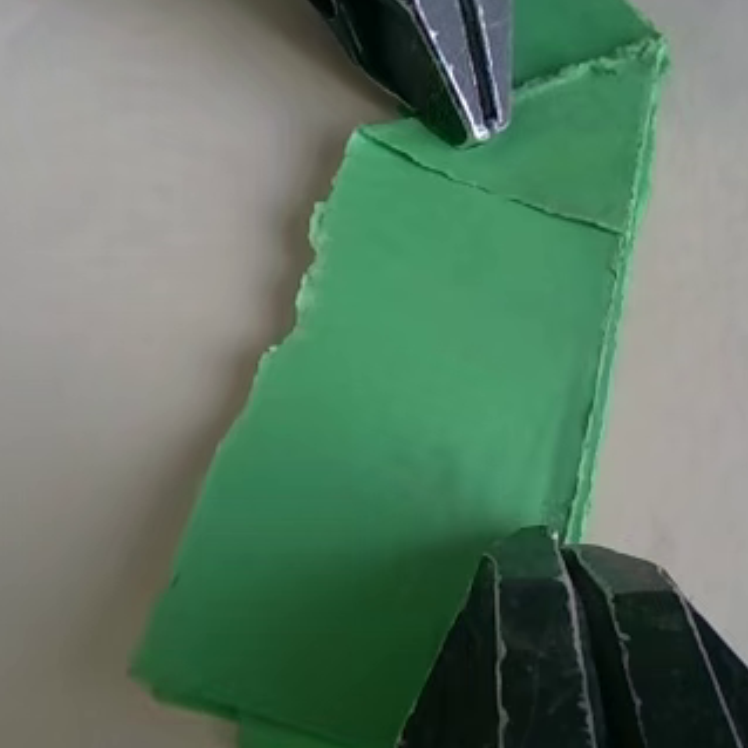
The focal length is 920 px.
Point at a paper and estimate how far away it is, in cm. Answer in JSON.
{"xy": [420, 420], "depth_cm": 11.1}
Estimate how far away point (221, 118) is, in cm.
11.9
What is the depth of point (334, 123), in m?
0.122
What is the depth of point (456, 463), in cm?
11.0
